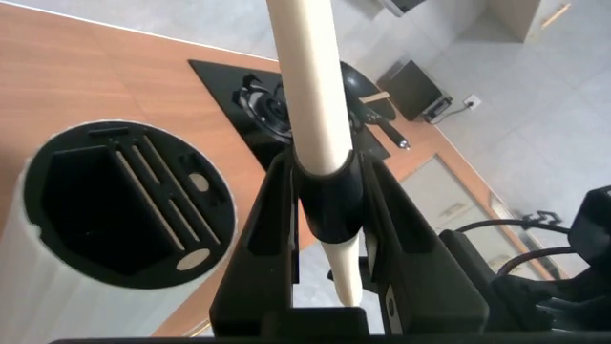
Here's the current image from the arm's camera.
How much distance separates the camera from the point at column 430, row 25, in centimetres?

About 154.4 cm.

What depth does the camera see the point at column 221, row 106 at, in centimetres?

About 74.4 cm.

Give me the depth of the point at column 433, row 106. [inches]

About 68.1 in.

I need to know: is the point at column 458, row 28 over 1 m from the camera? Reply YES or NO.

YES.

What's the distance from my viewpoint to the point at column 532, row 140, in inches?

About 68.5 in.

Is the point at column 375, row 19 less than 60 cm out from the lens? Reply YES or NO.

NO.

